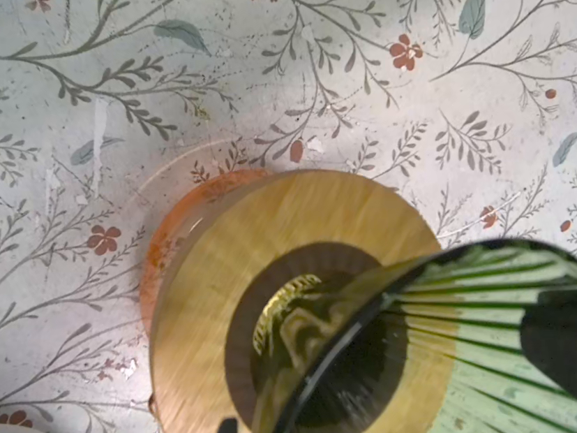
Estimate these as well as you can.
**Question:** what depth is pixel (565, 126) at
(Unit: centimeters) A rough figure will do. Spell it out.
**Answer:** thirty centimetres

**Question:** Give the depth of pixel (418, 24) relative to the camera. (Unit: centimeters) A rough figure will do. Spell it out.
**Answer:** twenty-six centimetres

**Question:** How far do you reckon pixel (565, 126) is from pixel (418, 24) in centimeters? A rough figure will do. Spell it out.
**Answer:** twelve centimetres

**Question:** whether pixel (553, 383) is farther from the viewer than pixel (113, 72)
**Answer:** no

